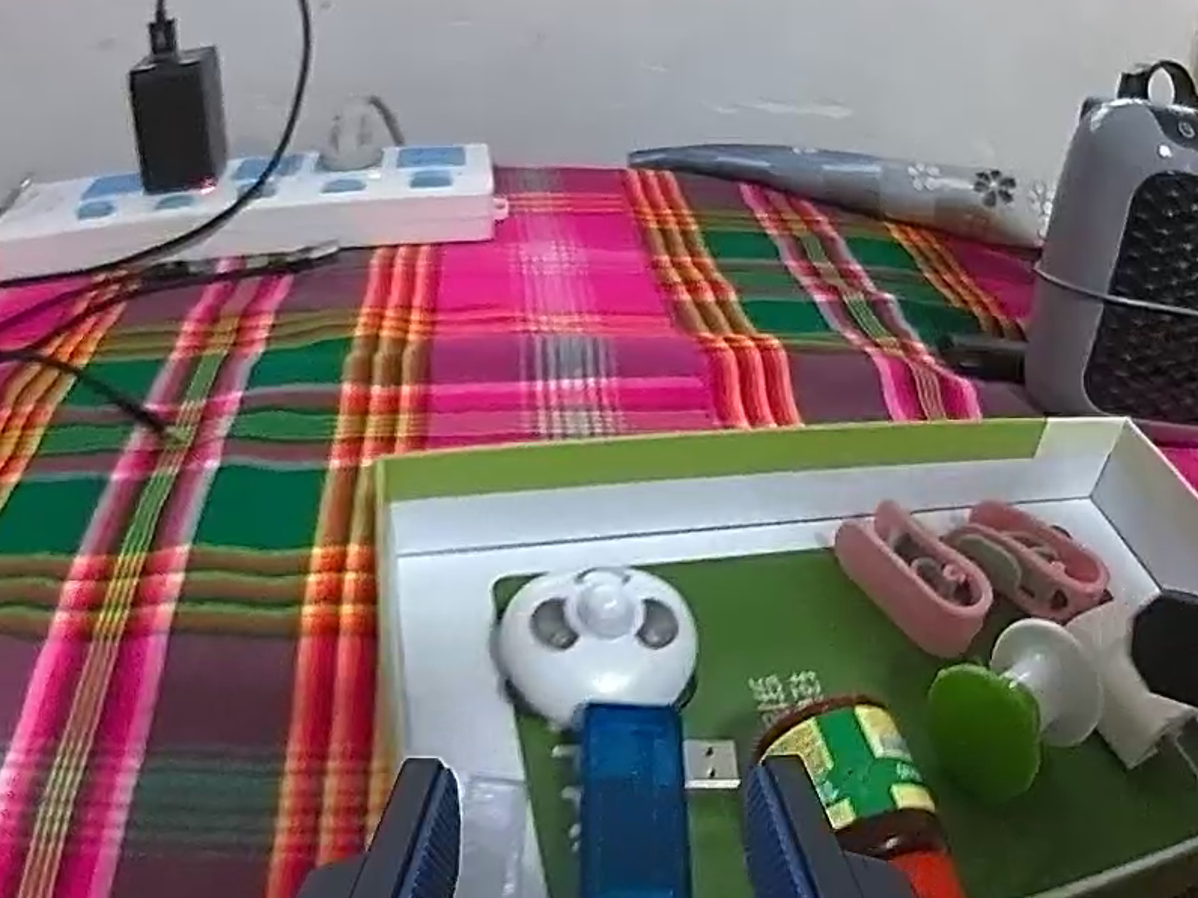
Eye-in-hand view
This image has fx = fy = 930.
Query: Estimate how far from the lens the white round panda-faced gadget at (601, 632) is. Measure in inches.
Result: ~8.2 inches
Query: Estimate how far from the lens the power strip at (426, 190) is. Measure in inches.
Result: ~15.5 inches
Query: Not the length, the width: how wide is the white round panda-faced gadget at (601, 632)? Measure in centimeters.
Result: ~3.1 centimeters
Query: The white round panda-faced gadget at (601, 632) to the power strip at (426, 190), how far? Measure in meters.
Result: ~0.271 meters
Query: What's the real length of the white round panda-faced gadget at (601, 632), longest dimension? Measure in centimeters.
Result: ~4.6 centimeters
